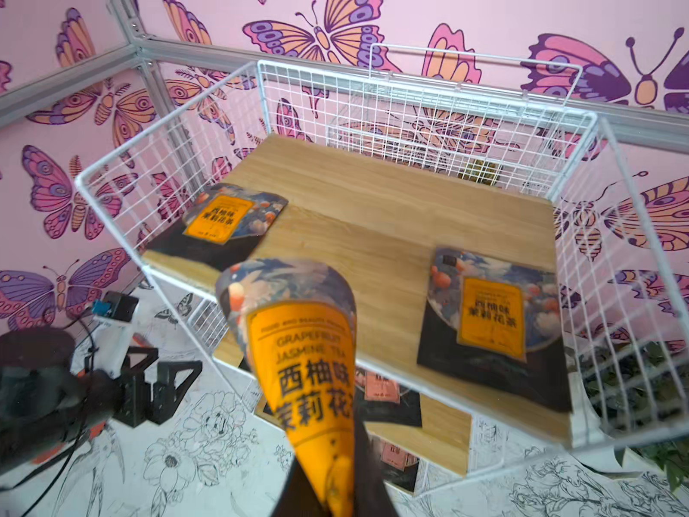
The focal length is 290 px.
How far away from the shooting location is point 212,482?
1.547ft

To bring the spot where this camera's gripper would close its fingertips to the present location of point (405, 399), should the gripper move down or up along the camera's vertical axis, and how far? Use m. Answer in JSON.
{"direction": "down", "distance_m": 0.090}

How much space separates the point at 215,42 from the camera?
0.544 m

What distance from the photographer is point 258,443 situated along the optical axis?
1.659 ft

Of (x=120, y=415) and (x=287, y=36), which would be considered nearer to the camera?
(x=120, y=415)

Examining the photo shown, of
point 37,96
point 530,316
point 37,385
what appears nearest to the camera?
point 530,316

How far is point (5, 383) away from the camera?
0.748ft

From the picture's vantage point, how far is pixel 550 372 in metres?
0.168

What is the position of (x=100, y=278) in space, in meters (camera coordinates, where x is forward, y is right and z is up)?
(0.679, -0.593, -0.046)

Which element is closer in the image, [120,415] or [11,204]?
[120,415]

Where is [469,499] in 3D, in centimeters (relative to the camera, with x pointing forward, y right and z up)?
(46.9, 19.5, -35.1)

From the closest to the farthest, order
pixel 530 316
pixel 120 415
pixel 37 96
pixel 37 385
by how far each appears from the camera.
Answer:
pixel 530 316, pixel 37 385, pixel 120 415, pixel 37 96

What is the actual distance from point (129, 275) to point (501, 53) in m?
0.909

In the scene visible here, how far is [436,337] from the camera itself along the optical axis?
0.183 metres

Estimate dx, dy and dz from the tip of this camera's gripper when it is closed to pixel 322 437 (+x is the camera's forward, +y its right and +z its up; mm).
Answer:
(-32, -1, 13)

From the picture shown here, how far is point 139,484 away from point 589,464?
2.385ft

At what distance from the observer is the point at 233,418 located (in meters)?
0.528

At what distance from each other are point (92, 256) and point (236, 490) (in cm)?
56.9

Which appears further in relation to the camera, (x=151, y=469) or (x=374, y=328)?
(x=151, y=469)

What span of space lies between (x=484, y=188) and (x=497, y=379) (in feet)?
0.563

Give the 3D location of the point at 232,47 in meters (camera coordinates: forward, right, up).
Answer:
(0.539, -0.216, 0.377)

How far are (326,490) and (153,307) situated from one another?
75.0cm

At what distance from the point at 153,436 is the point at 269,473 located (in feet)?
0.724

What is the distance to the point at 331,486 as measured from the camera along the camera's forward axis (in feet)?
0.200

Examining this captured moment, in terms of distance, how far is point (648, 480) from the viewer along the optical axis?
48.9 centimetres

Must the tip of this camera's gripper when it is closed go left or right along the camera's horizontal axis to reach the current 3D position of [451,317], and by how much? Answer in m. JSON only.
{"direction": "right", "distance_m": 0.071}

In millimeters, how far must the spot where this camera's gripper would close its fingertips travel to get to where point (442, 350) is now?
103
